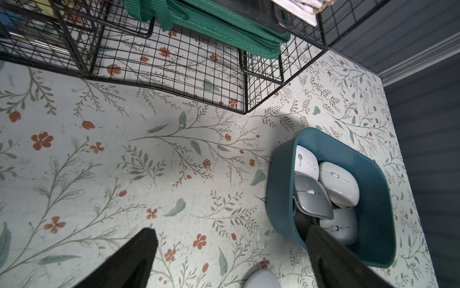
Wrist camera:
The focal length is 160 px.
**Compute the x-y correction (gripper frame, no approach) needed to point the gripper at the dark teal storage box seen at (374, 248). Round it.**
25cm to the right, 18cm down

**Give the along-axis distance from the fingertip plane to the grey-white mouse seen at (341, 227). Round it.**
12cm

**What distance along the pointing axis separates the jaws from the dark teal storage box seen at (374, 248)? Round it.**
11cm

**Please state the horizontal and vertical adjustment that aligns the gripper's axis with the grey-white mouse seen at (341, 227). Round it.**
19cm to the right, 16cm down

